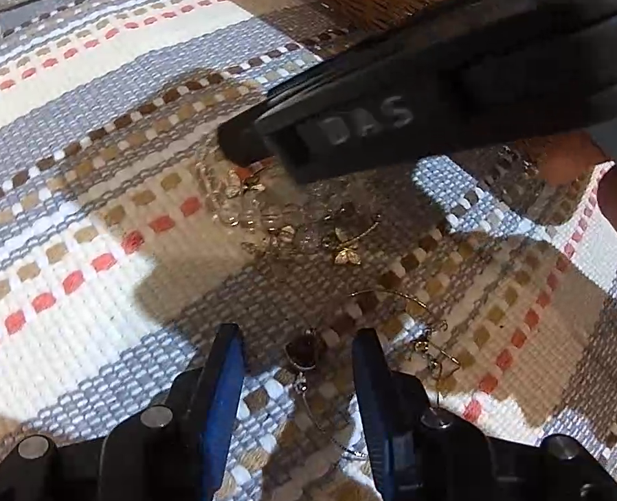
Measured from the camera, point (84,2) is 20.6 cm away.
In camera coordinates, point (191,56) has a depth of 19.6 cm.
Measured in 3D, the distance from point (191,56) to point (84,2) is 10.0 cm.
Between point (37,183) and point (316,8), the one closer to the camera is point (37,183).
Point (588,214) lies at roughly 20.1 cm from the camera.
